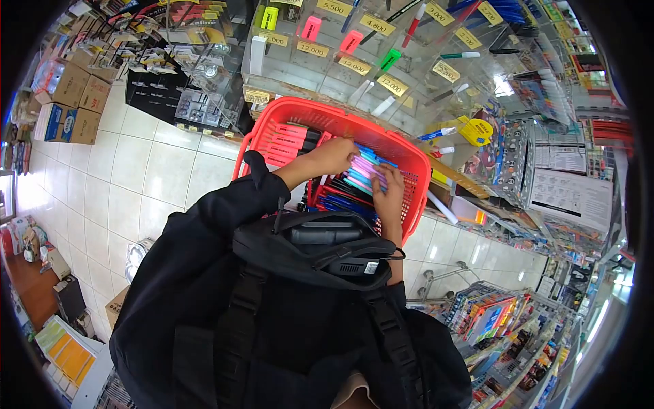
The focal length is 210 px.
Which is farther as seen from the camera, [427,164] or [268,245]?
[427,164]

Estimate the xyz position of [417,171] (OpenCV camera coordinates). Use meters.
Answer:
(0.241, -0.082, 0.477)

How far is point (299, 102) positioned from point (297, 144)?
0.443 ft

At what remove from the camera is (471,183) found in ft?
1.638

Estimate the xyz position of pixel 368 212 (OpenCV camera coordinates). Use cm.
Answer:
(12.6, 2.0, 53.6)

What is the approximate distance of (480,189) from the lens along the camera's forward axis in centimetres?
51.0

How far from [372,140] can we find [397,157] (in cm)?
7.9

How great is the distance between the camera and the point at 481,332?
94.1 cm

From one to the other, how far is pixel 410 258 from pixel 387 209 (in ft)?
4.438

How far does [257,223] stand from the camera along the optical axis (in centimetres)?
27.5

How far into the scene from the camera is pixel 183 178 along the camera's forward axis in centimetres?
114.9

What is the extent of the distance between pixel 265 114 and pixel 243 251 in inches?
9.57

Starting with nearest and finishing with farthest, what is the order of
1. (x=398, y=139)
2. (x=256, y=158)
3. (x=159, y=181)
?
(x=256, y=158)
(x=398, y=139)
(x=159, y=181)

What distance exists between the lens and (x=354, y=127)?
1.665ft

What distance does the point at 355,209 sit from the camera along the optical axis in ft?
1.733

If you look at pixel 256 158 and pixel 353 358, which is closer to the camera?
pixel 353 358

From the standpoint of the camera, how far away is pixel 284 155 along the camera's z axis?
479 millimetres

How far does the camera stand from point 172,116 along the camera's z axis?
88.8cm

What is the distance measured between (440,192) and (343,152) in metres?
0.976

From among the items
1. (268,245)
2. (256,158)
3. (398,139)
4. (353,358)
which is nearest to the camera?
(353,358)

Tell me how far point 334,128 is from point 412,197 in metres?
0.260

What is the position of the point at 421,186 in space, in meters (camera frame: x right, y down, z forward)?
(0.240, -0.044, 0.456)
